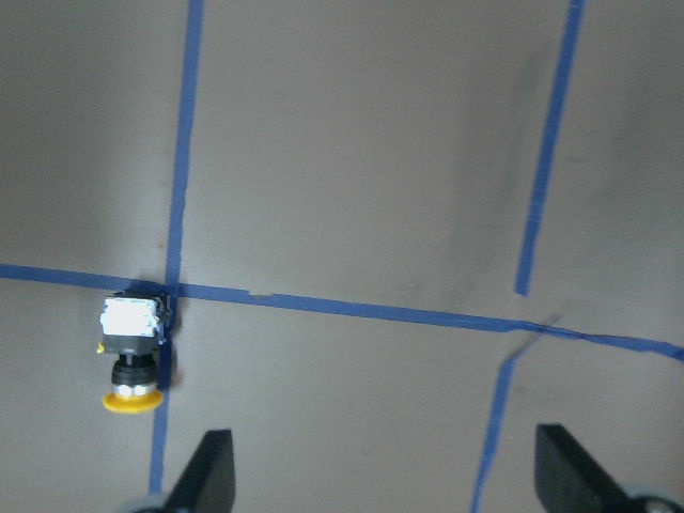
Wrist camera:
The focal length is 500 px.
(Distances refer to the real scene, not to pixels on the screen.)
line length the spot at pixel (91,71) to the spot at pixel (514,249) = 30.8 centimetres
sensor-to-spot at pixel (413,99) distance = 32.8 centimetres
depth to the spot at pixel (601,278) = 34.6 centimetres
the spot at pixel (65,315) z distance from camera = 34.8 centimetres
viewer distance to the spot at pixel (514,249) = 34.3 centimetres
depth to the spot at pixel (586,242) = 34.2 centimetres
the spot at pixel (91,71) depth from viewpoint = 32.5 centimetres
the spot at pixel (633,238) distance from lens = 34.2 centimetres
